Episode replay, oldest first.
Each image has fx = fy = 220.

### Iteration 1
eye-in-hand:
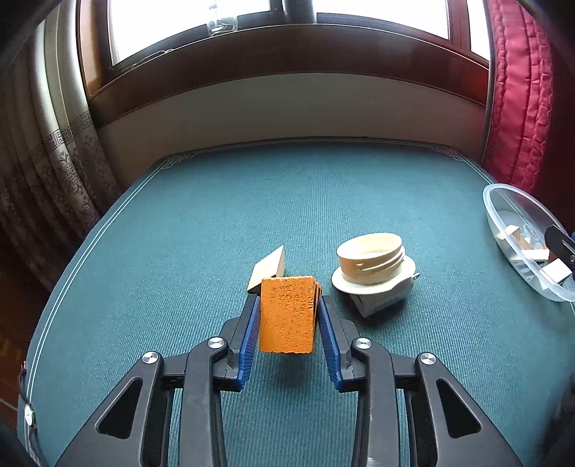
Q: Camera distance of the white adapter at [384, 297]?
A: 0.14m
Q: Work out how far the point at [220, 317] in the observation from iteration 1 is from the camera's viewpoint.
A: 0.16m
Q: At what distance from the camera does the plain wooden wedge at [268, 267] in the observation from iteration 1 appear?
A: 0.17m

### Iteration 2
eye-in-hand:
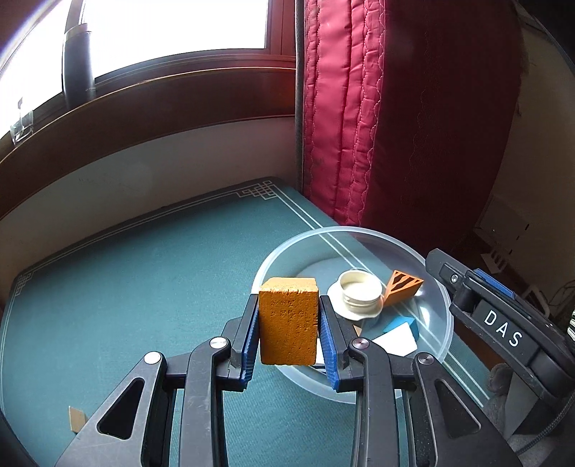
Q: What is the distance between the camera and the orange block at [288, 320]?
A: 0.10m
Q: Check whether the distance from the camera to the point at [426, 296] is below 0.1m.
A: nope
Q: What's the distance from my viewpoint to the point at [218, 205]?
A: 0.41m
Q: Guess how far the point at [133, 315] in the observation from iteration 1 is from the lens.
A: 0.16m
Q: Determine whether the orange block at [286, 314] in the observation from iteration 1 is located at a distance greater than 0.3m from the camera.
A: nope
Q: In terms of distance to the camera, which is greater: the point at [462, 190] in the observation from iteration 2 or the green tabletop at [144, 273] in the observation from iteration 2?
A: the point at [462, 190] in the observation from iteration 2
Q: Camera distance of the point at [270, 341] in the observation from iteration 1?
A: 0.11m
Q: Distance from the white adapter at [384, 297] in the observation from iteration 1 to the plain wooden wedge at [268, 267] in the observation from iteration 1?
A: 0.09m
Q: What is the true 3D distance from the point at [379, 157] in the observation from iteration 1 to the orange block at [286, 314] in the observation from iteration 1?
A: 0.35m
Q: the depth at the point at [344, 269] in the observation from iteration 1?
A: 0.15m
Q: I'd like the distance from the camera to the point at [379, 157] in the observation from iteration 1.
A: 0.36m
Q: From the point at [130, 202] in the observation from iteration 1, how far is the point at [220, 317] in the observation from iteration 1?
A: 0.31m
